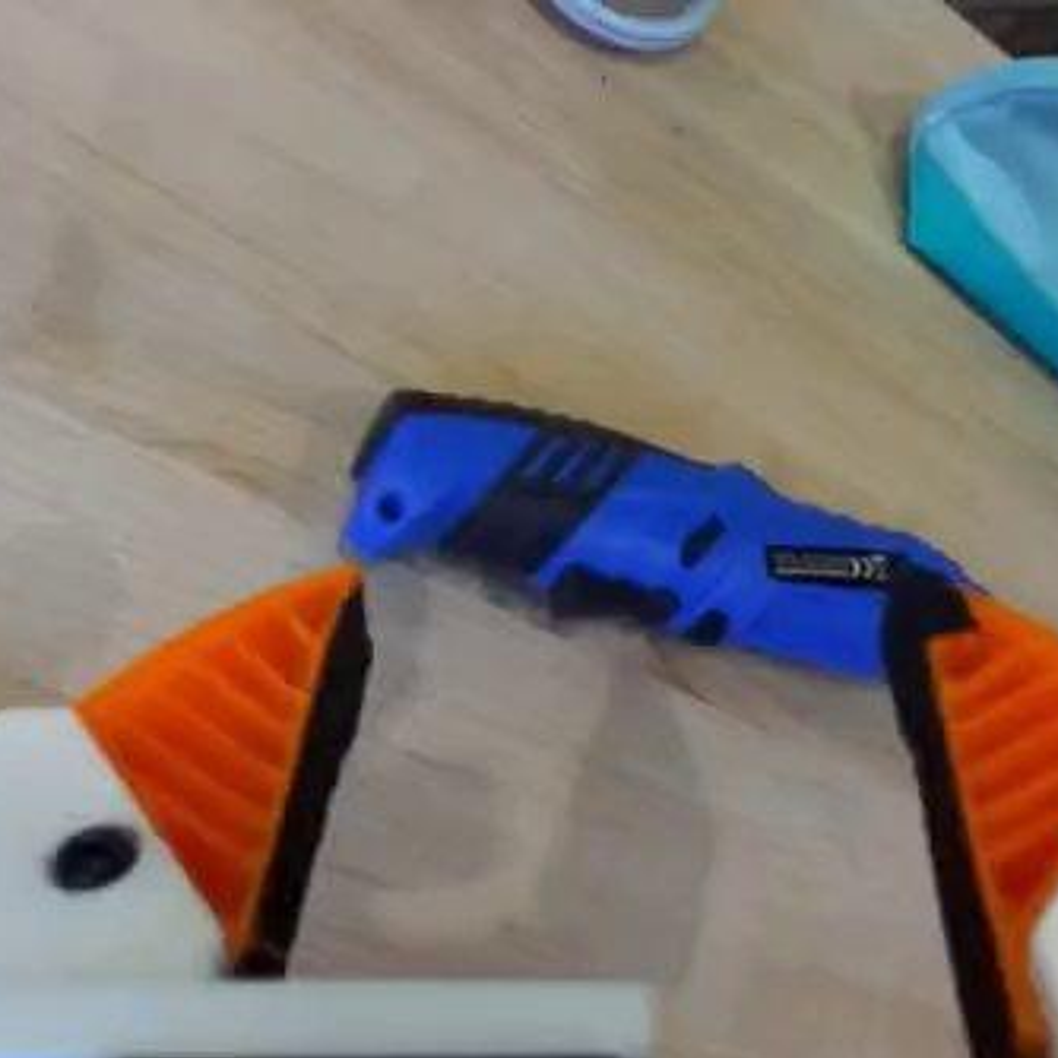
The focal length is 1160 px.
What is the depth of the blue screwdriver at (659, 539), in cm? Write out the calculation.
Physical size: about 4.6 cm
Edge pixels: (636, 624), (683, 457)
Size in the image = sqrt((683 - 636)^2 + (624 - 457)^2) = 173 px
Distance from the camera = focal length * physical size / size in the image = 1160 * 4.6 / 173 = 30.8 cm
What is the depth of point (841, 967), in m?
0.34
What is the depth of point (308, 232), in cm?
30.9
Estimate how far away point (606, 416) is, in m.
0.34
